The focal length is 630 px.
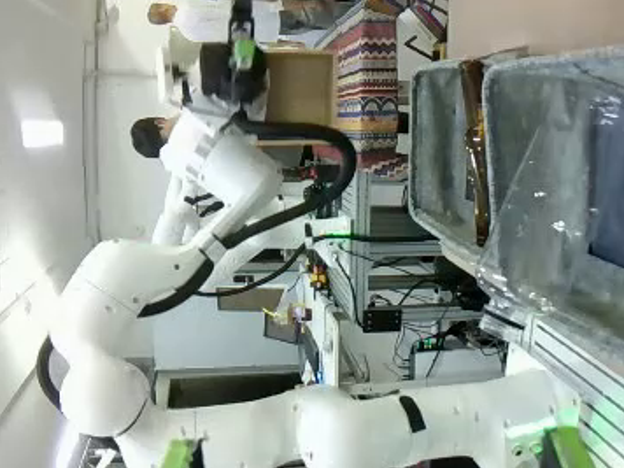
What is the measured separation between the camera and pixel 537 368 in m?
0.927

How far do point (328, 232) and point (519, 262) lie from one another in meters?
1.700

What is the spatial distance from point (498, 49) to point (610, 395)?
0.487 m

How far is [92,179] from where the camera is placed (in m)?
5.647

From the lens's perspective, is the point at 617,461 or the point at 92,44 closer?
the point at 617,461

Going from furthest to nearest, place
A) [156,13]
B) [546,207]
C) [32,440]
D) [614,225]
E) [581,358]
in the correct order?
[156,13] > [32,440] > [581,358] > [546,207] > [614,225]

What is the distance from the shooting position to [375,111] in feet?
6.878

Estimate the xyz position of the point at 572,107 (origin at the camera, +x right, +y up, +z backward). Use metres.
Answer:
(0.250, 0.125, -0.563)

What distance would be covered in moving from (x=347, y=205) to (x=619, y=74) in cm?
196.7

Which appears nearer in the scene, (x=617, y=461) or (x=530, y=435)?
(x=617, y=461)

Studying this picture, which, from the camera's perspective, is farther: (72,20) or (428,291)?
(72,20)

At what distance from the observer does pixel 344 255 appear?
2335 millimetres

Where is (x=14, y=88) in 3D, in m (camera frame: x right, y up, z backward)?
(-1.927, 0.946, -3.685)

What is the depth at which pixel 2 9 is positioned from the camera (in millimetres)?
3357

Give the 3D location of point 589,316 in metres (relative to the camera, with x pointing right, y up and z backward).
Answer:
(0.232, -0.068, -0.487)

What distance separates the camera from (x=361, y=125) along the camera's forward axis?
212.2 cm

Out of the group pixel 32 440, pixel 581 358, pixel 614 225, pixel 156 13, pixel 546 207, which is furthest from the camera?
pixel 156 13

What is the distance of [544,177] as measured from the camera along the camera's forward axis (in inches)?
23.21

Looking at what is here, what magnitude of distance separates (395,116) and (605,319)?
1.692 m

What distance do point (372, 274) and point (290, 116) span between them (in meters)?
0.738

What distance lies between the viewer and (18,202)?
3781mm

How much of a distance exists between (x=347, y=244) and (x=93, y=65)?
4.308m

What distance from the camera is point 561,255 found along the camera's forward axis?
59.6 cm
